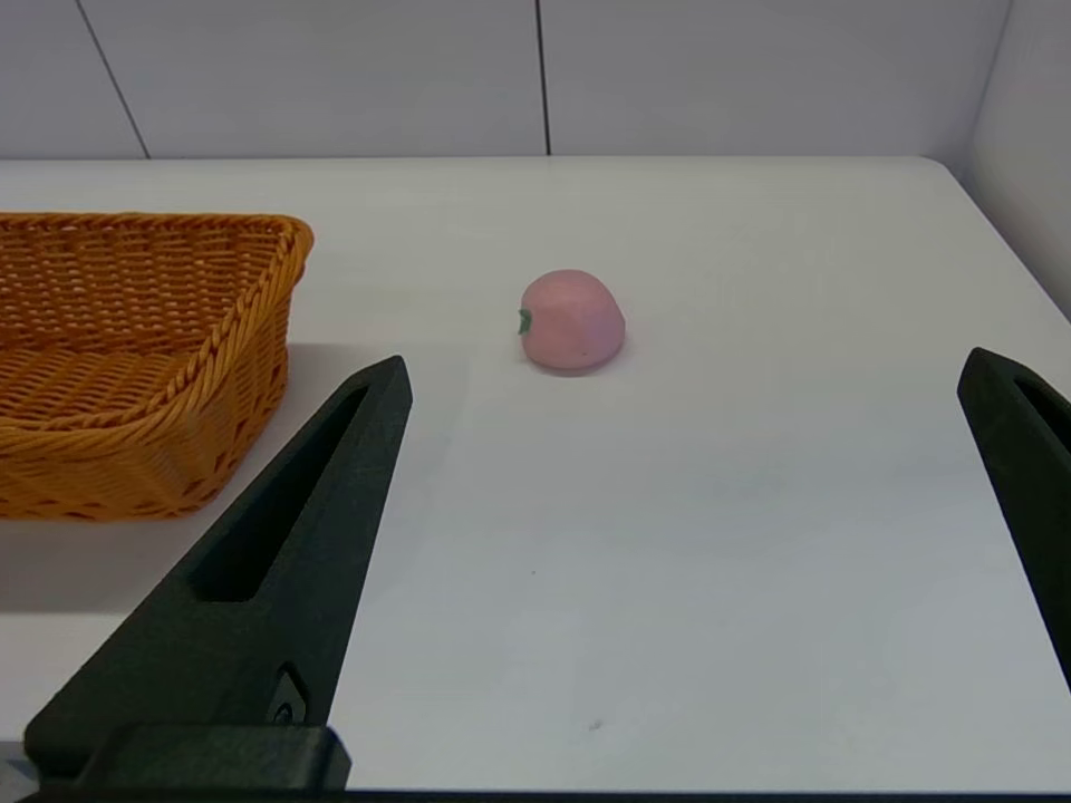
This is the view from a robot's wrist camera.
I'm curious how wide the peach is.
2.5 inches.

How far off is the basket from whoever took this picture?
17.7 inches.

